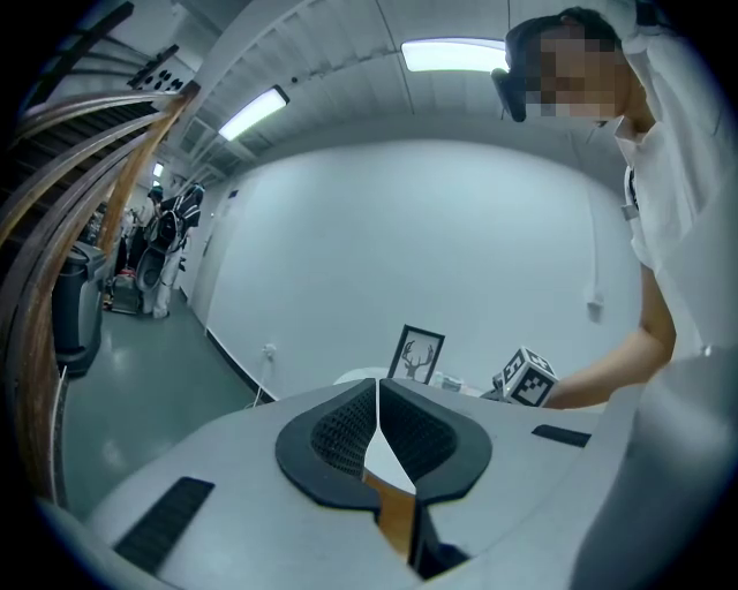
closer one (the spot at x=226, y=338, the spot at x=390, y=413): The spot at x=390, y=413
viewer distance to the spot at x=349, y=159: 1141 mm
the spot at x=341, y=255 z-depth: 1008 mm
depth of the spot at x=307, y=250: 1108 mm
the spot at x=409, y=453 vs the spot at x=408, y=247 farther: The spot at x=408, y=247
